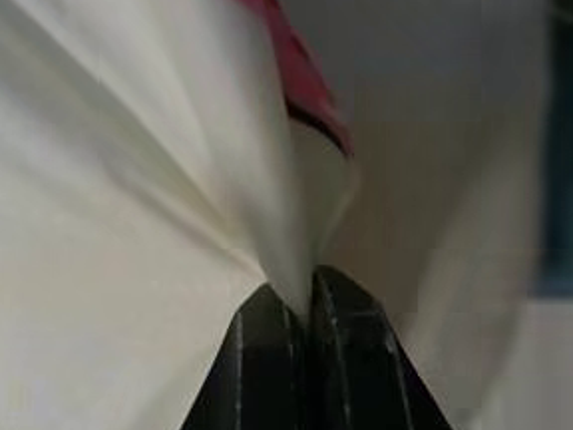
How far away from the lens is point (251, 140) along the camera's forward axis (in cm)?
9.2

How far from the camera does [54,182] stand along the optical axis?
0.399ft

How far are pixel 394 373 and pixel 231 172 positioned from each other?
0.030 m

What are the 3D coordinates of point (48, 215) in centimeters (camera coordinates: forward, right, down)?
(12.4, -3.7, 0.0)

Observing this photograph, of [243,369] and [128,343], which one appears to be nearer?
[243,369]

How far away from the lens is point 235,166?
9.4 centimetres

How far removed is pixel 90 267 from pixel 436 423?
0.216ft

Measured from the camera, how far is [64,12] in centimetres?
11.8

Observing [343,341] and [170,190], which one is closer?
[343,341]

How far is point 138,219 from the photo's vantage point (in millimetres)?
119

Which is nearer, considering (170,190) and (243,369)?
(243,369)

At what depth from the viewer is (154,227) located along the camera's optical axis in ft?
0.387

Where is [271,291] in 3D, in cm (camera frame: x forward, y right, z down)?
(9.4, -0.2, 0.9)

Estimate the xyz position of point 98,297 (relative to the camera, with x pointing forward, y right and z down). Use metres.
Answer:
(0.126, -0.030, 0.013)

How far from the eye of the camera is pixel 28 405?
0.435 feet

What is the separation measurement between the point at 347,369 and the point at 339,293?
12mm

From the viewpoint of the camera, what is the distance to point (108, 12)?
0.363ft

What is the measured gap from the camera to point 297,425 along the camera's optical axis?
77 millimetres

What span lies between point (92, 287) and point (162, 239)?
0.055 ft
